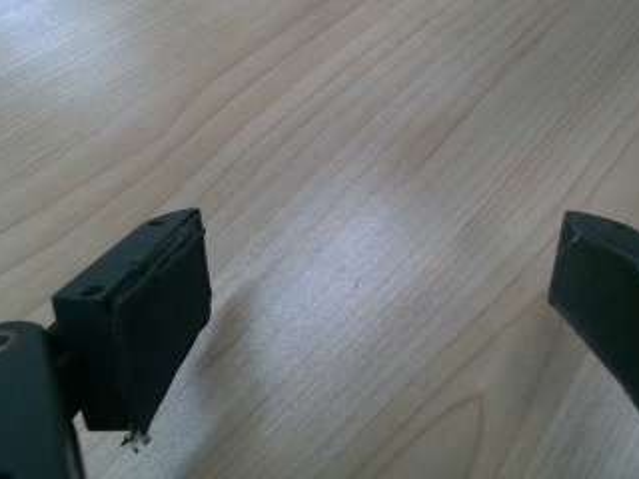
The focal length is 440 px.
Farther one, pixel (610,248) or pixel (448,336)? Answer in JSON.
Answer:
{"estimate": "pixel (448,336)"}
